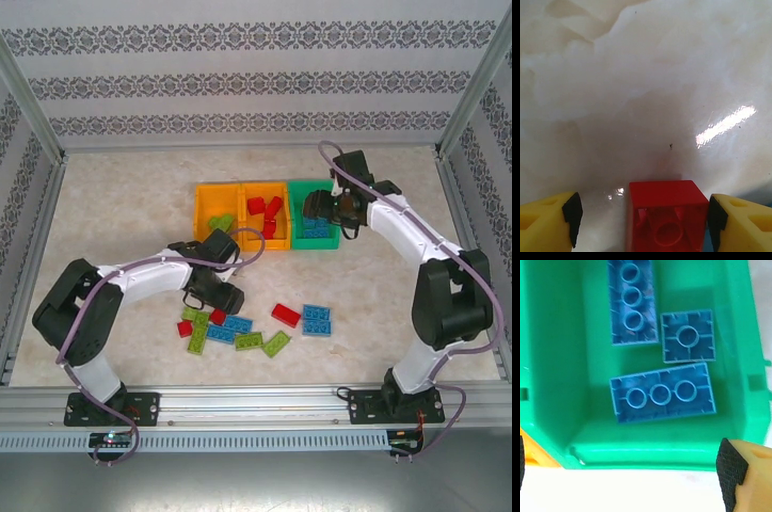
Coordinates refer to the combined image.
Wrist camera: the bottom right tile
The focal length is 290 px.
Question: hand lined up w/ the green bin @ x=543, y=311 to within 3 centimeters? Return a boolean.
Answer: false

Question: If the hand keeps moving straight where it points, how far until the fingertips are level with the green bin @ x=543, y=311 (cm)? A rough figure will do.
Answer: The green bin @ x=543, y=311: 10 centimeters.

